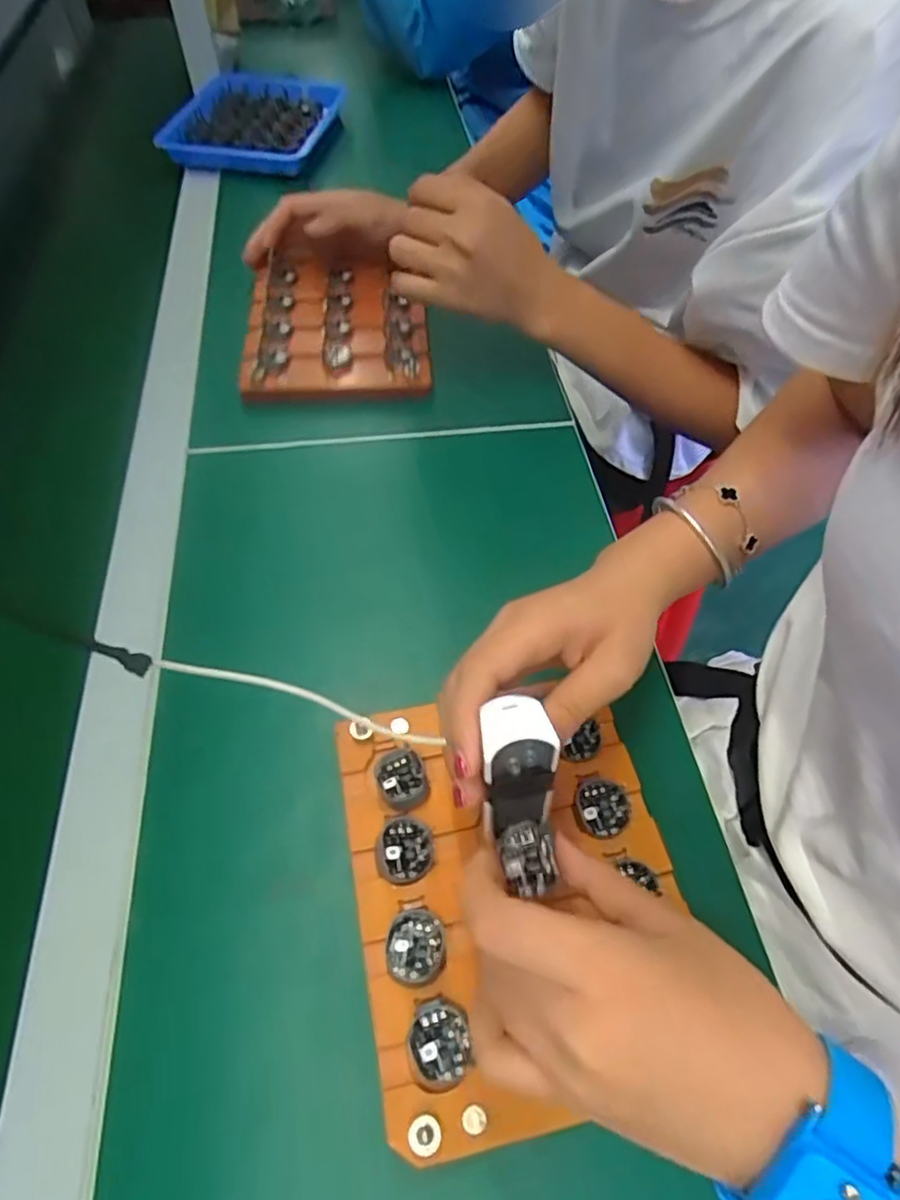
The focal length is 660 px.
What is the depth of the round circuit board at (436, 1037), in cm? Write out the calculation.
Endpoints: (440, 996), (440, 1089)
Real span: about 3.8 cm
Span in the image = 1089 - 996 = 93 px
Depth = focal length * real span / span in the image = 660 * 3.8 / 93 = 27.0 cm
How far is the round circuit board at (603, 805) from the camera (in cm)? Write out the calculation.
Endpoints: (601, 778), (601, 840)
Real span: about 3.1 cm
Span in the image = 840 - 778 = 62 px
Depth = focal length * real span / span in the image = 660 * 3.1 / 62 = 33.0 cm
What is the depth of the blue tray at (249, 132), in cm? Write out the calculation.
Endpoints: (162, 127), (330, 143)
Real span: about 20.4 cm
Span in the image = sqrt((330 - 162)^2 + (143 - 127)^2) = 169 px
Depth = focal length * real span / span in the image = 660 * 20.4 / 169 = 79.7 cm
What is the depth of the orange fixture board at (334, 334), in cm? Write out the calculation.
Endpoints: (241, 352), (431, 352)
Real span: about 16.1 cm
Span in the image = 431 - 241 = 190 px
Depth = focal length * real span / span in the image = 660 * 16.1 / 190 = 55.9 cm
